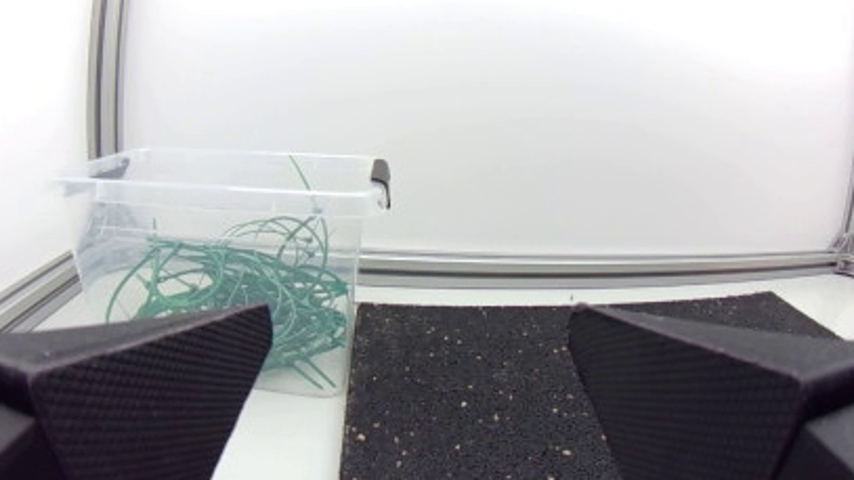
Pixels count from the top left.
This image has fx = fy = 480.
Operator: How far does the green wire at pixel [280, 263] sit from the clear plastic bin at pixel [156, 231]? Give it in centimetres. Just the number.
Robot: 9.7
